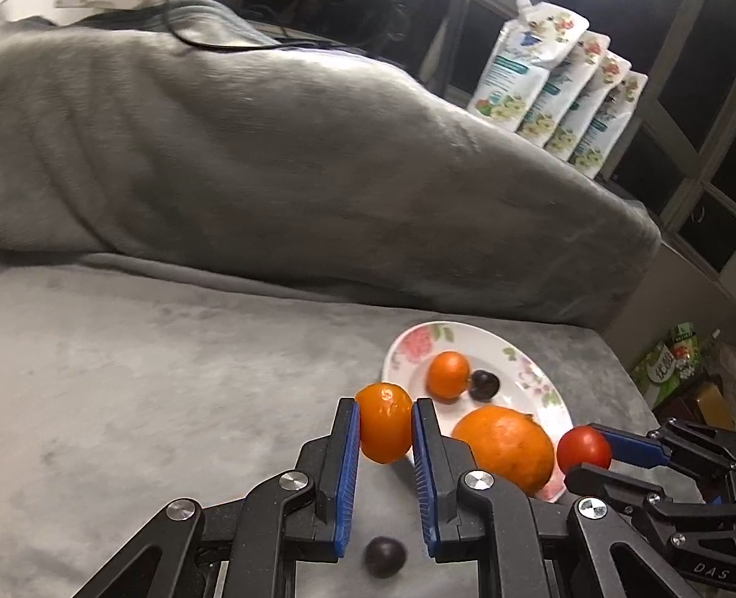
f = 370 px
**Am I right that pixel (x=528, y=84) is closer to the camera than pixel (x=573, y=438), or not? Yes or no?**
no

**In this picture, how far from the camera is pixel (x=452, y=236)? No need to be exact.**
approx. 13 inches

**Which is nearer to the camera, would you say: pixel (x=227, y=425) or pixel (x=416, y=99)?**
pixel (x=227, y=425)

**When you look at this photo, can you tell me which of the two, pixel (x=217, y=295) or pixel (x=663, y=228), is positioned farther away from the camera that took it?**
pixel (x=663, y=228)

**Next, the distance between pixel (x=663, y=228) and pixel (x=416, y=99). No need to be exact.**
approx. 81 inches

